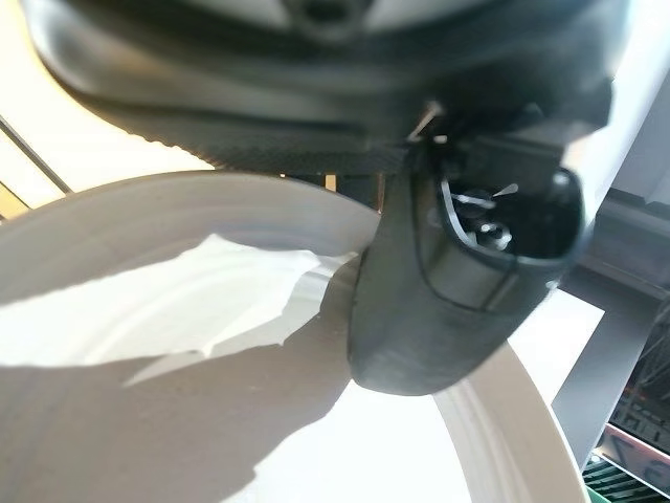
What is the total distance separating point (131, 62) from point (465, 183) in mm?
96

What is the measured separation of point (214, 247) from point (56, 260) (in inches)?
1.43

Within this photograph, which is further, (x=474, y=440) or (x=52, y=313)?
(x=474, y=440)

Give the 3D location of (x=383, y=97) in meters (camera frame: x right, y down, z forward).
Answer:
(0.007, -0.034, 0.066)

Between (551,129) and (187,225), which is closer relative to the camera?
(551,129)

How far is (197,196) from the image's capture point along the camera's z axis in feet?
0.288

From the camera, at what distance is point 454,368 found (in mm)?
75

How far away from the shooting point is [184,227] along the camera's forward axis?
0.092 metres

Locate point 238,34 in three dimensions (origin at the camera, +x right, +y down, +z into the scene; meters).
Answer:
(-0.029, -0.059, 0.081)

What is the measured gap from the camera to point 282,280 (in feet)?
0.353

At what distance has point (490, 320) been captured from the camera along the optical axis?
0.077 m

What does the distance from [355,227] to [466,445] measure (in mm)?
86

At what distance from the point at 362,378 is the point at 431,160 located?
6.0cm

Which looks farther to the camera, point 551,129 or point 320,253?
point 320,253

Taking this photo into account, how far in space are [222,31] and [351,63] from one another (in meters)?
0.043

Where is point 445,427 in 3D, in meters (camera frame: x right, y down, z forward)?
(0.033, 0.057, 0.111)

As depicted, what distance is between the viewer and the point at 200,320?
0.097 metres

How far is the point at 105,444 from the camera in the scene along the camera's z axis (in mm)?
76

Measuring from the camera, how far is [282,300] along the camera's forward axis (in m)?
0.107

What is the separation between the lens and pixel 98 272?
0.083 m

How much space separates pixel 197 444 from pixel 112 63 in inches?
4.19
